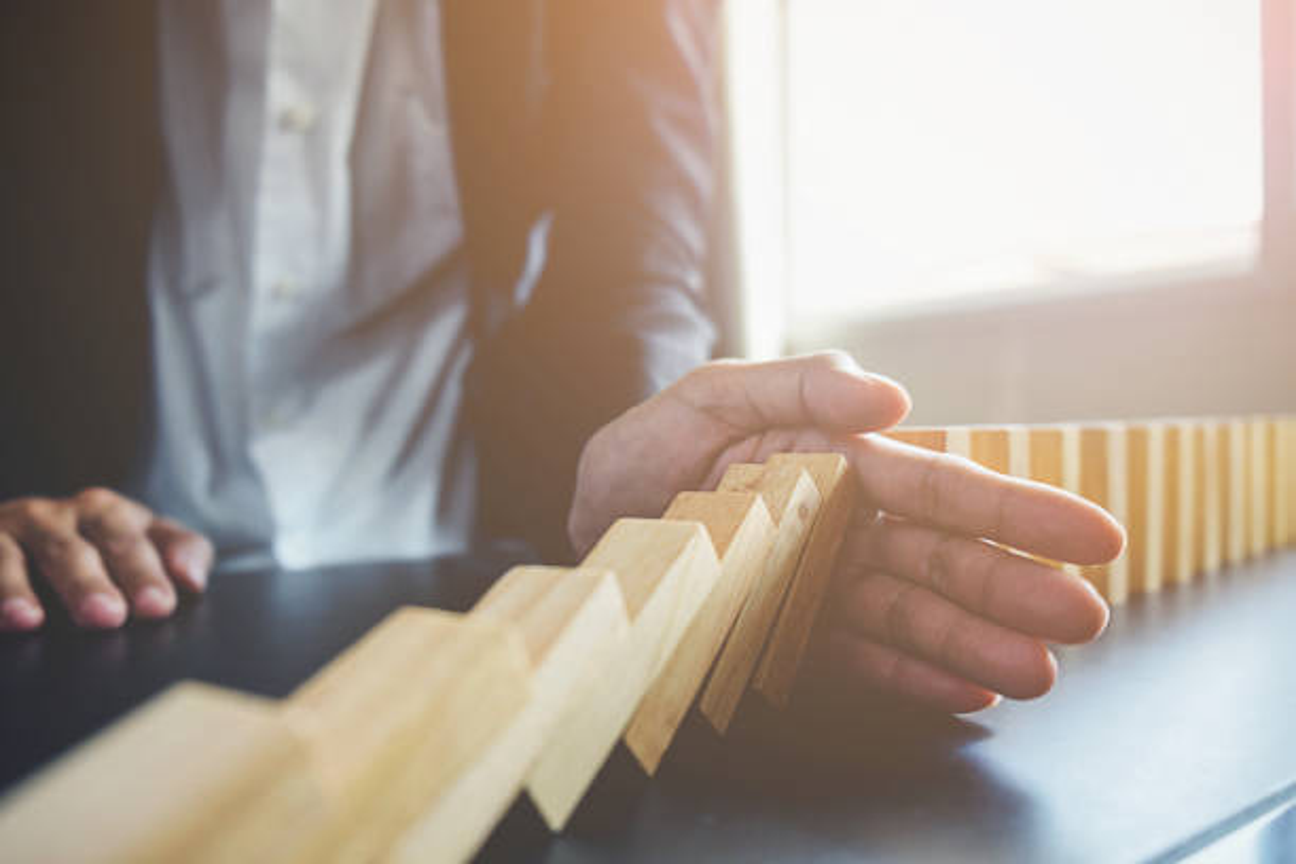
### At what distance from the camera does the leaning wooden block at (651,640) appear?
22.5 cm

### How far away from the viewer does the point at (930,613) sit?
29.5 cm

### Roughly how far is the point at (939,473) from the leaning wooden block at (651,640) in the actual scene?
11.7 cm

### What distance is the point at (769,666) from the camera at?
27.9 cm

